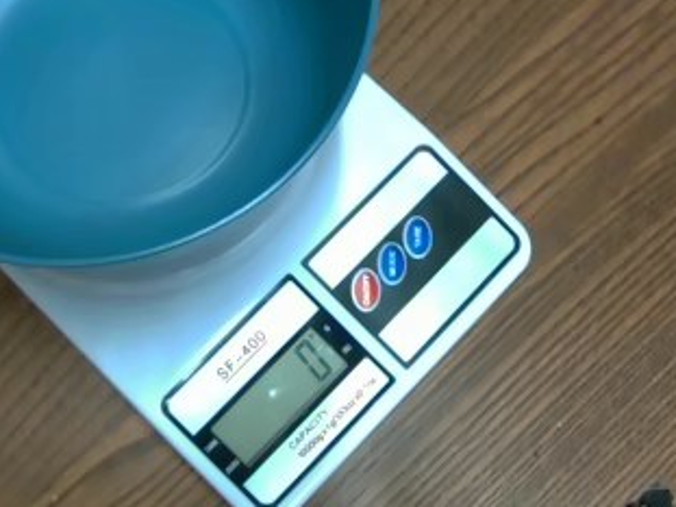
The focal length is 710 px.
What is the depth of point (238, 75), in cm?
26.1
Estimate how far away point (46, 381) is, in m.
0.274
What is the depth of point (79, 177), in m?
0.251
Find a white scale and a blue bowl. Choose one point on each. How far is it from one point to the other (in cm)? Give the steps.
White scale: at (264, 347), depth ≈ 25.7 cm
Blue bowl: at (70, 77), depth ≈ 25.6 cm
Gap in the image plane ≈ 12.1 cm
Depth gap = 25.7 - 25.6 = 0.1 cm
Total distance = sqrt(gap in the image plane^2 + depth gap^2) = sqrt(12.1^2 + 0.1^2) = 12.1 cm
